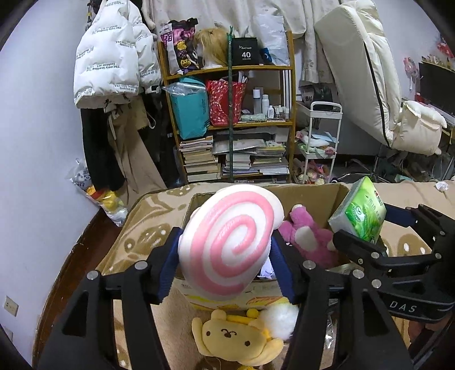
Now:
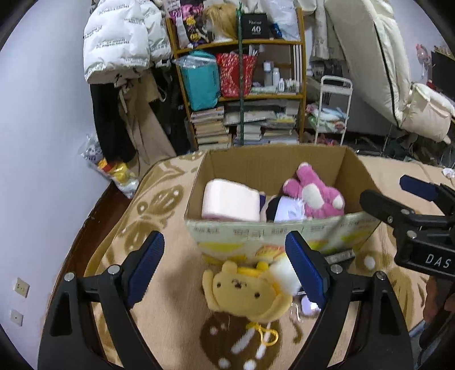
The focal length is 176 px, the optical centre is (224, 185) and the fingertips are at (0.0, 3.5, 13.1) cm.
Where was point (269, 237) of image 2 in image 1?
[260, 291]
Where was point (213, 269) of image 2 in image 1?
[202, 315]
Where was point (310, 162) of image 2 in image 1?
[304, 203]
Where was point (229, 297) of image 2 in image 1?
[219, 344]
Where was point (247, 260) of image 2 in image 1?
[238, 307]
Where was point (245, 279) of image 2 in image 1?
[235, 327]
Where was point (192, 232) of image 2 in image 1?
[180, 287]
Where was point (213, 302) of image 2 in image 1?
[204, 348]
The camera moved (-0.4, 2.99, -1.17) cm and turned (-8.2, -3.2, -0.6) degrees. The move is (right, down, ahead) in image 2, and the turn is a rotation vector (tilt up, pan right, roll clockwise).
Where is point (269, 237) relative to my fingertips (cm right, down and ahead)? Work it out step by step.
In image 1: (260, 291)
Lens distortion: too large to triangulate
Estimated depth ≈ 17.2 cm
Right of the camera ≈ 4.6 cm
Down from the camera ≈ 5.3 cm
From the fingertips = (right, down, depth) − fingertips = (4.6, 5.3, 17.2) − (0.0, 3.5, 13.1) = (4.6, 1.8, 4.1) cm
Between the fingers? no
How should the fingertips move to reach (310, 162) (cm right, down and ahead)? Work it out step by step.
In image 1: (304, 203)
Lens distortion: too large to triangulate
Estimated depth ≈ 26.9 cm
Right of the camera ≈ 14.4 cm
Down from the camera ≈ -3.8 cm
From the fingertips = (right, down, depth) − fingertips = (14.4, -3.8, 26.9) − (0.0, 3.5, 13.1) = (14.4, -7.3, 13.8) cm
Between the fingers? no
